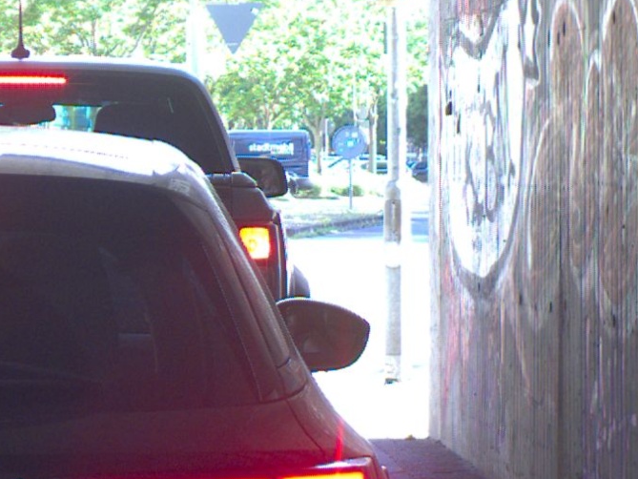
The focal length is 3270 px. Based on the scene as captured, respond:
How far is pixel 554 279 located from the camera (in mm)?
12828

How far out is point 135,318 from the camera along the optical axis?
4.68 m

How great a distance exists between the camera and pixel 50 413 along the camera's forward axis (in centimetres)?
451

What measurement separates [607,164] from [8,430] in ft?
23.7

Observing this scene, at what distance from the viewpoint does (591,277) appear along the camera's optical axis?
1190cm

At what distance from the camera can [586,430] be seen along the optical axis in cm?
1208

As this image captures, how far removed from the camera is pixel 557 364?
12.8 meters

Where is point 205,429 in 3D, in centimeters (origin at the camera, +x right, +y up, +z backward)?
(-15, -26, -446)

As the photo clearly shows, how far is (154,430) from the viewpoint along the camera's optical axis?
14.8 ft

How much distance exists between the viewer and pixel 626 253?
438 inches

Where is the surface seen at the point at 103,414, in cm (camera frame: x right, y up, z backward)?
(-30, -24, -457)

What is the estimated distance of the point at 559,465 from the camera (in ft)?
41.8

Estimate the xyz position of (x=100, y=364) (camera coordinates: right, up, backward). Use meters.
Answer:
(-0.30, -0.17, -4.54)
